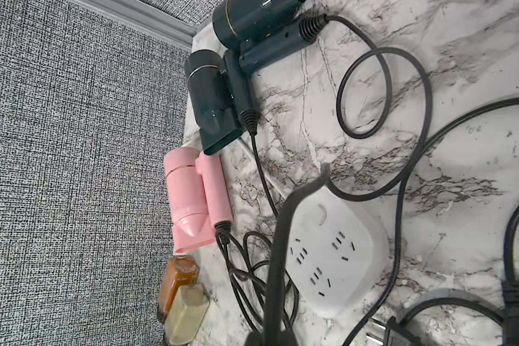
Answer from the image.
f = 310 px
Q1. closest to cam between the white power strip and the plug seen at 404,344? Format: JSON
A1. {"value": "plug"}

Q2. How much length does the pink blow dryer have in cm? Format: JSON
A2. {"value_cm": 15.7}

